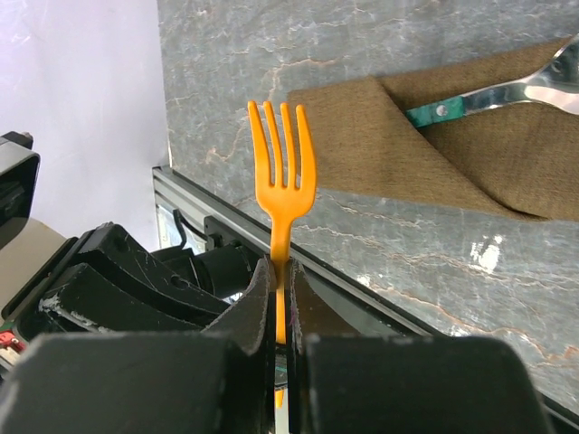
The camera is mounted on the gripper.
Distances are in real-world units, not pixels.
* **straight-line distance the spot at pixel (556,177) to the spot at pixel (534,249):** 5.4 cm
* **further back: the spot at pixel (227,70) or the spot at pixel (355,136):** the spot at pixel (227,70)
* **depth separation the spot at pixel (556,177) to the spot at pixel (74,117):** 37.5 cm
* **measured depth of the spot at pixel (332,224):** 33.1 cm
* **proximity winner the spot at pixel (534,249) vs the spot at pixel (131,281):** the spot at pixel (131,281)
